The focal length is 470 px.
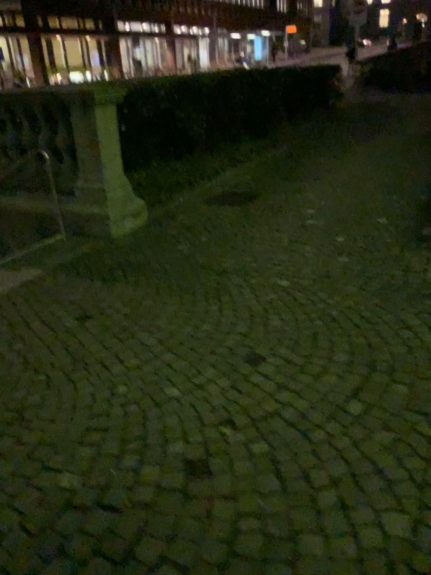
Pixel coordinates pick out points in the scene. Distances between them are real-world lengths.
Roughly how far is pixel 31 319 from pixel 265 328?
165 cm

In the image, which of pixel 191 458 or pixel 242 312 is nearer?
pixel 191 458

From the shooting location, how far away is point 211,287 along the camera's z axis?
12.3 feet

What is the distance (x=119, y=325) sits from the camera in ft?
10.7

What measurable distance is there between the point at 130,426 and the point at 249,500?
0.72m

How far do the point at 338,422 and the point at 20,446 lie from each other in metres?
1.49

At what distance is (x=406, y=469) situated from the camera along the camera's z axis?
1.94 m

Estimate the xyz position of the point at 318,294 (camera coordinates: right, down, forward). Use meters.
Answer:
(0.78, 0.10, 3.53)

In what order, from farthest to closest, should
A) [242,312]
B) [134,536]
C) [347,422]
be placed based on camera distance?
[242,312] → [347,422] → [134,536]

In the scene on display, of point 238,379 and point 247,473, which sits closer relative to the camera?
point 247,473

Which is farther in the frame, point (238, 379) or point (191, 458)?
point (238, 379)

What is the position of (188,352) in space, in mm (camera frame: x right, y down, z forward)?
(-156, 429, 2854)

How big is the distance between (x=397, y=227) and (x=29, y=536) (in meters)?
4.05

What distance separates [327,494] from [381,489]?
211 millimetres

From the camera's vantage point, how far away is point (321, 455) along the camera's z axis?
2037 mm

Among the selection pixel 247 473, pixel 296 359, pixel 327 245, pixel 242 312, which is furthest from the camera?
pixel 327 245

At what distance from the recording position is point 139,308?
3.50 metres

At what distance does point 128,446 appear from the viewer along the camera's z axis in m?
2.15

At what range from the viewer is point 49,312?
351 centimetres

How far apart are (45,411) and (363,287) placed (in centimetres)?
241

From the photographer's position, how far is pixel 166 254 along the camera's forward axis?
4.45 meters

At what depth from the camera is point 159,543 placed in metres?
1.75

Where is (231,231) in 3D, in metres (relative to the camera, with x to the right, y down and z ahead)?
(0.16, -0.49, 4.64)
